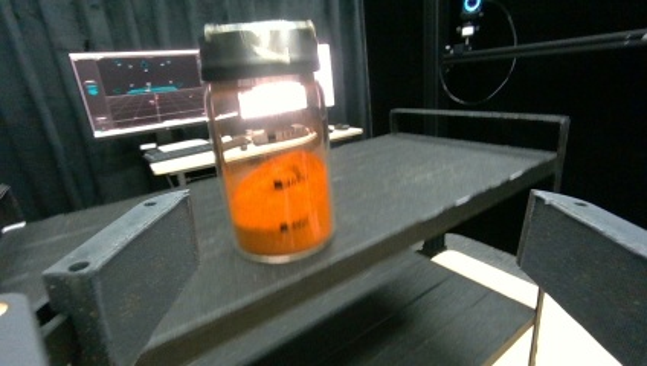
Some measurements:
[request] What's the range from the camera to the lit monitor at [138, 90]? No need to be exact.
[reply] I'd estimate 156 cm.
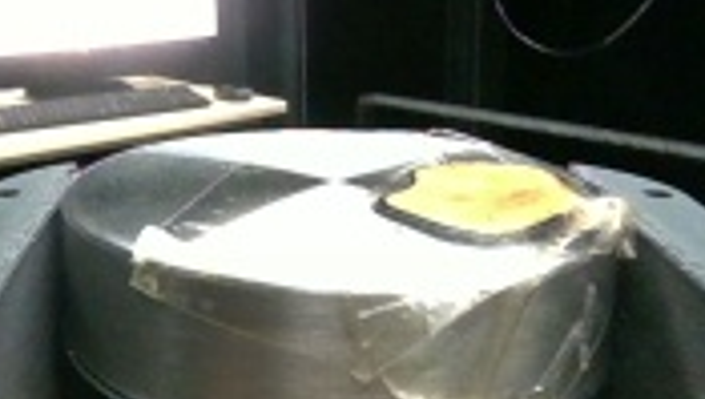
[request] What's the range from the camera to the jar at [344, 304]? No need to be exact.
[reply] I'd estimate 7 cm.
